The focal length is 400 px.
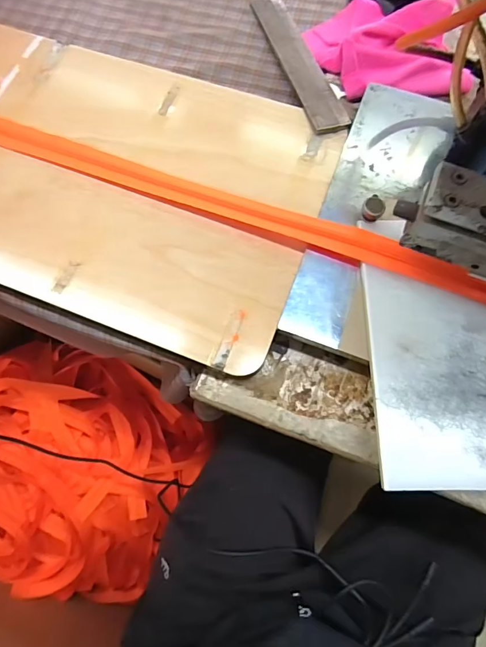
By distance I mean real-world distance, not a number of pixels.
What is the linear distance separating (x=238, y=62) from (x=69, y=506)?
0.822 metres

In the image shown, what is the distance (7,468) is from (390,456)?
0.794 metres

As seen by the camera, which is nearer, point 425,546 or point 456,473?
point 456,473

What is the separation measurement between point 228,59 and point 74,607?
1.065 m

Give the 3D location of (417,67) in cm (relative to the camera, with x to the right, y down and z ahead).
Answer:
(18.9, -27.8, 43.3)

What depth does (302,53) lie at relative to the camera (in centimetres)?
47.0

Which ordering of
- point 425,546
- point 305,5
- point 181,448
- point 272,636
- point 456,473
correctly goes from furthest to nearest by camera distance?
1. point 181,448
2. point 305,5
3. point 425,546
4. point 272,636
5. point 456,473

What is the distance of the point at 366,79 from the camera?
1.489 feet

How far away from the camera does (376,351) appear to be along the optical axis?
331 millimetres

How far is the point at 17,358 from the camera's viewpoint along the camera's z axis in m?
0.868

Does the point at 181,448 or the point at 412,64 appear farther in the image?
the point at 181,448

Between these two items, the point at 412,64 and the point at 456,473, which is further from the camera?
the point at 412,64

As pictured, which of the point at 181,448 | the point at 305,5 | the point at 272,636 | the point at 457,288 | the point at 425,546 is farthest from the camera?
the point at 181,448

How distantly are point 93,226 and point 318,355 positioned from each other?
25.0 cm

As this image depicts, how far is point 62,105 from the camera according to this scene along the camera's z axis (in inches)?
17.30

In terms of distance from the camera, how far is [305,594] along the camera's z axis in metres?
0.441

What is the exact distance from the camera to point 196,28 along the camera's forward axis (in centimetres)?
50.6

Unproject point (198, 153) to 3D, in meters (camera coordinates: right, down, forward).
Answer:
(-0.048, -0.183, 0.430)

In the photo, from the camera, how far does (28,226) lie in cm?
39.4

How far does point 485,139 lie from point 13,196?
1.498ft

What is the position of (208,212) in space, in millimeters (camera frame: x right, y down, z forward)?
(-34, -108, 392)

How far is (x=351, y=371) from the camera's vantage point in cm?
36.9

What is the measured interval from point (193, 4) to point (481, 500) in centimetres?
65.0
